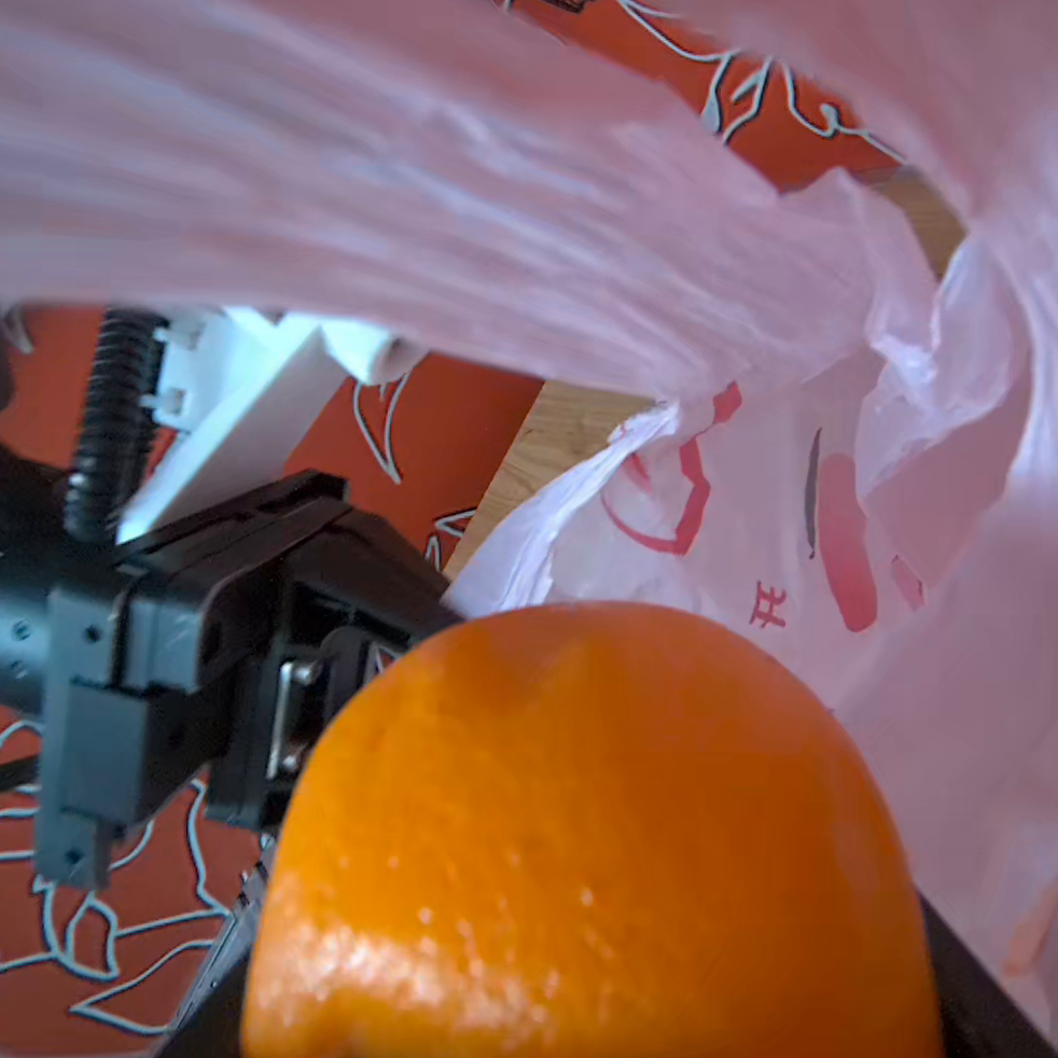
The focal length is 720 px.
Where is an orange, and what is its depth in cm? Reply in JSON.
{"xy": [596, 913], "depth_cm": 5.6}
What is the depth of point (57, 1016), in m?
0.629
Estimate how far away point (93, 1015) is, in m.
0.648
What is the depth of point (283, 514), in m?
0.177
